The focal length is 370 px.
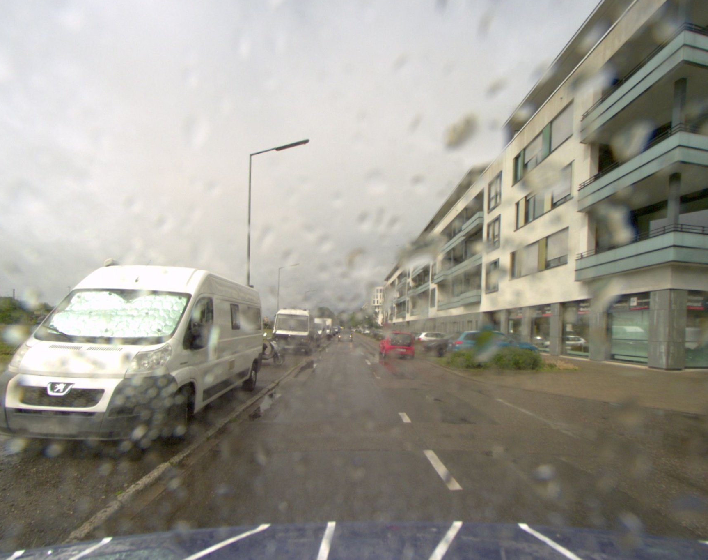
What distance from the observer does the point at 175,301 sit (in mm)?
5059

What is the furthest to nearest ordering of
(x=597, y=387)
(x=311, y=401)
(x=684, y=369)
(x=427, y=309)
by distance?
(x=427, y=309) → (x=684, y=369) → (x=597, y=387) → (x=311, y=401)

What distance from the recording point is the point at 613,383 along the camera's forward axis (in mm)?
12193

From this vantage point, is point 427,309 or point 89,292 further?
point 427,309

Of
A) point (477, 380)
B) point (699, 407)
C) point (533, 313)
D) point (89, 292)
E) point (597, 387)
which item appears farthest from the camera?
point (533, 313)

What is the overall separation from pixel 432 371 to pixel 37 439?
13.5 m

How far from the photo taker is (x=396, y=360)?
18164 millimetres

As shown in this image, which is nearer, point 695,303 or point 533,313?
point 695,303

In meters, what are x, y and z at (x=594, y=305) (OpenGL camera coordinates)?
(11.85, -1.37, -19.29)

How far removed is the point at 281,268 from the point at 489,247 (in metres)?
22.4

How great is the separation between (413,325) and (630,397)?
61.1m

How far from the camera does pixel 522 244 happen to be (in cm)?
2782

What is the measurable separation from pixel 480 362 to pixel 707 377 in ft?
24.7

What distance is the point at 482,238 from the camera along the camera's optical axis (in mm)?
41078

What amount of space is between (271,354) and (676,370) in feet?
50.6

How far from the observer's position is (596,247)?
20272mm

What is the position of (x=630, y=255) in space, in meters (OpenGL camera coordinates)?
(11.51, 0.90, -16.74)

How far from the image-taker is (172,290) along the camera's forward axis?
5.24 meters

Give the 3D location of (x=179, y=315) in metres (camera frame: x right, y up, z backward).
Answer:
(-2.36, -0.49, -4.88)

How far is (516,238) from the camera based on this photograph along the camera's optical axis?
28.8 m

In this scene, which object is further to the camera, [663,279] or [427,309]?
[427,309]

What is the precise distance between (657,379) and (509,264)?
58.0 feet

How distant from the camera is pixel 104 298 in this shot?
5.02 meters
